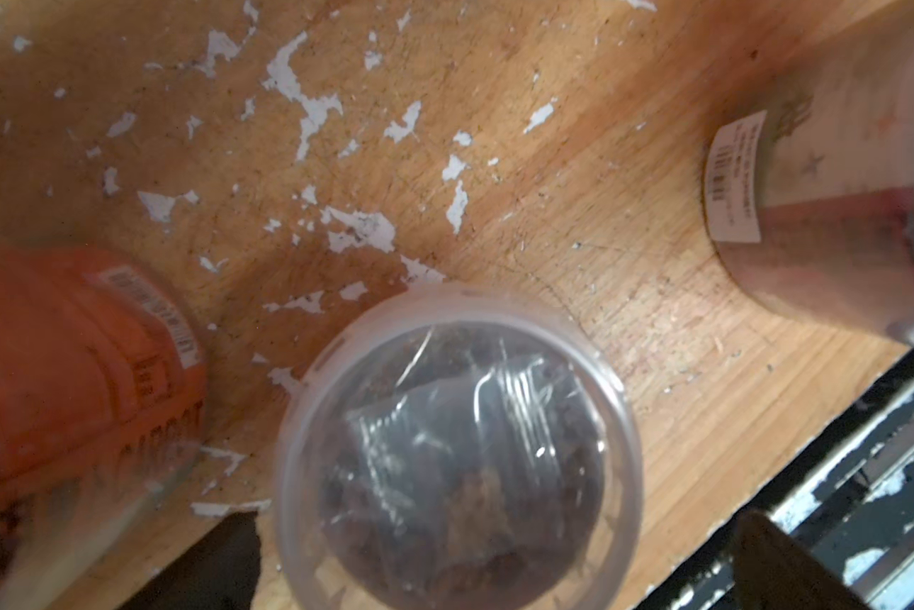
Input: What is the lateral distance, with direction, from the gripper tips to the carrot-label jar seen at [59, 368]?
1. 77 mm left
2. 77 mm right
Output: 1
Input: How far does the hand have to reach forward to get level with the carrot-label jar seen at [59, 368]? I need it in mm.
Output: 6 mm
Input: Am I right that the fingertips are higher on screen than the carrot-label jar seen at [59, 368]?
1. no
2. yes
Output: 1
